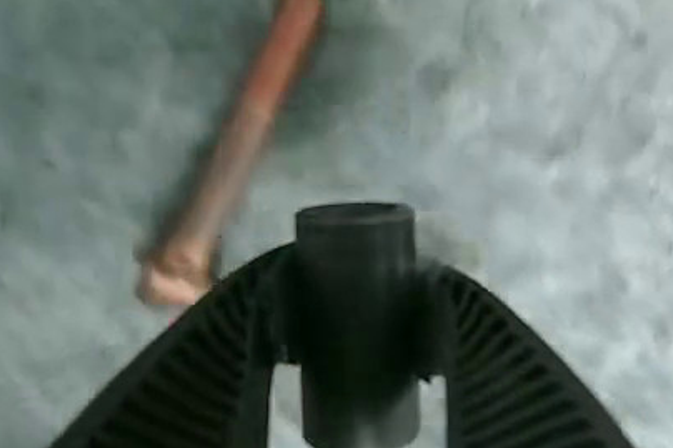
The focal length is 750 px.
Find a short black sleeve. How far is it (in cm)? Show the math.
Pixel: (353, 323)
Edge pixels: (292, 329), (442, 329)
Apparent span = 442 - 292 = 150 px
Physical span ≈ 2.2 cm
Depth = focal length · physical span / apparent span = 750 · 2.2 / 150 = 11.0 cm
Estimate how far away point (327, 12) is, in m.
0.17
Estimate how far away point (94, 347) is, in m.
0.17
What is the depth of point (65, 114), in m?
0.17
